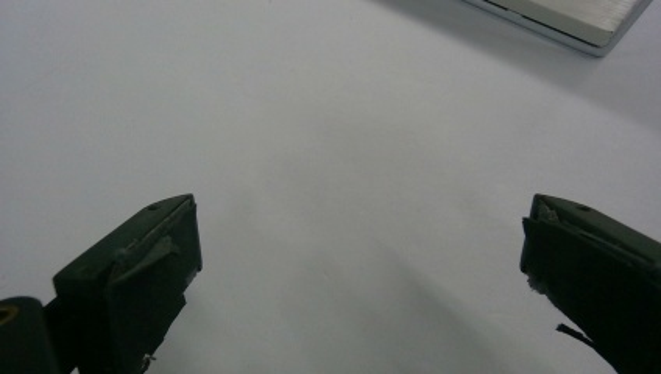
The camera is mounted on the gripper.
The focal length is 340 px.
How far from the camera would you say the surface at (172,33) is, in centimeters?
Approximately 21.3 centimeters.
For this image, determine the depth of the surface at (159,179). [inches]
That's 6.1 inches.
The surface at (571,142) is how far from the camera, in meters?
Depth: 0.171 meters.
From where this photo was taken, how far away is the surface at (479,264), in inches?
Around 5.4 inches.
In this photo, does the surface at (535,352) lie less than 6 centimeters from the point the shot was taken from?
No.
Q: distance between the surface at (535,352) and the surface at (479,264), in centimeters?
Best guess: 3.5 centimeters.
